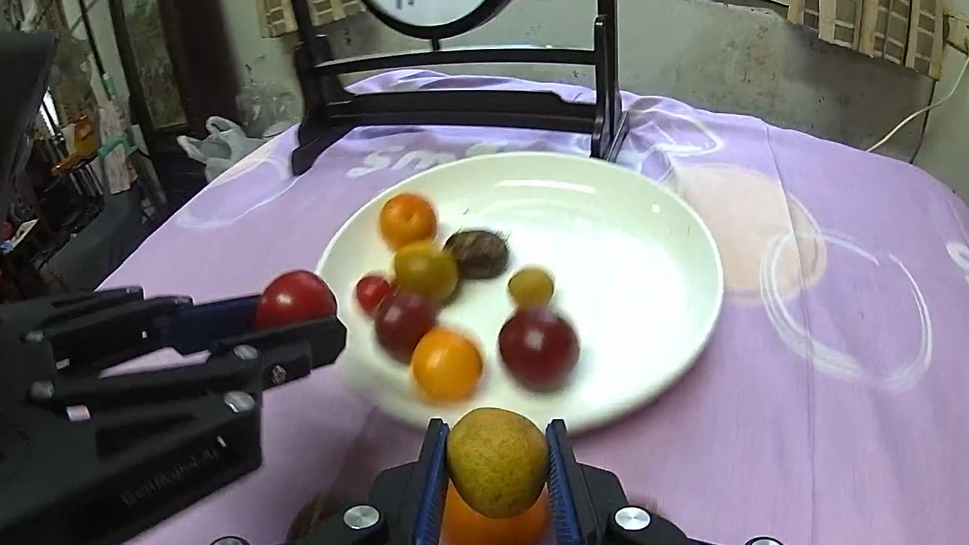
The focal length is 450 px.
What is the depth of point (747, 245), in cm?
29.1
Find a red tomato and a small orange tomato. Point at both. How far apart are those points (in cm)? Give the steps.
Red tomato: pixel (294, 298), depth ≈ 15.1 cm
Small orange tomato: pixel (444, 363), depth ≈ 21.4 cm
Offset in the image plane ≈ 5.6 cm
Depth offset = 21.4 - 15.1 = 6.3 cm
Straight-line distance = √(offset in the image plane² + depth offset²) = √(5.6² + 6.3²) = 8.4 cm
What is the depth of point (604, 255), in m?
0.303
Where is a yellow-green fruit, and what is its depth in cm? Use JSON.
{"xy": [497, 456], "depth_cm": 10.2}
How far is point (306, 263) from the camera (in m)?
0.338
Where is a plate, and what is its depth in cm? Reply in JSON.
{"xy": [631, 258], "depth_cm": 29.7}
